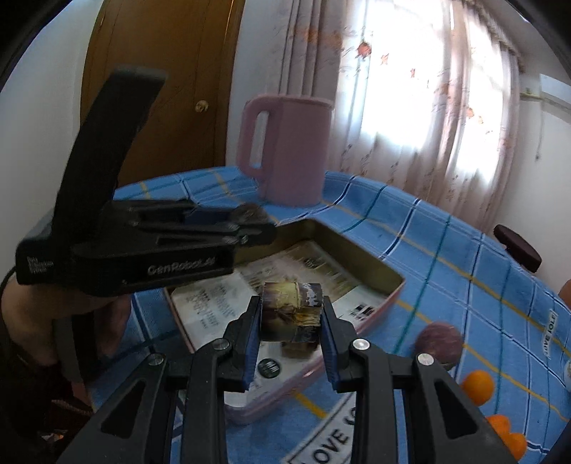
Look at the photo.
Tell me the distance from the viewpoint to the spot at pixel column 140, row 348. Give it in inches. A rough figure will do. It's about 5in away.
Of the spot at pixel column 447, row 210 and the spot at pixel column 210, row 101, is the latter farther from the camera? no
What's the depth to the spot at pixel column 335, row 155 (inches)? A rough figure will do. About 39in from the camera.
From where the camera sits, does the spot at pixel column 412, row 255 lie nearer than the spot at pixel column 401, row 223? yes
Is the spot at pixel column 348, row 249 more than 17in from where the picture was taken? no
Any idea how far the spot at pixel column 140, row 348 is from the spot at pixel column 447, row 210 (inches)? A rough figure will do. Somewhere around 73in.
